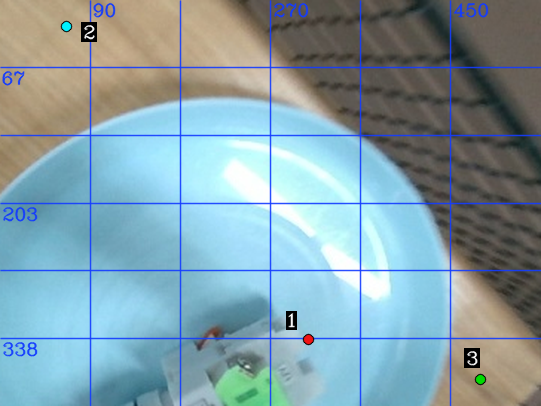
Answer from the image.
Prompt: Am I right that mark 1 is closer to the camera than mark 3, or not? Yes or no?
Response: Yes

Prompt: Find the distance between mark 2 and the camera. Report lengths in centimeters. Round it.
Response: 18 cm

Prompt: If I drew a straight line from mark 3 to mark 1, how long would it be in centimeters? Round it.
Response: 9 cm

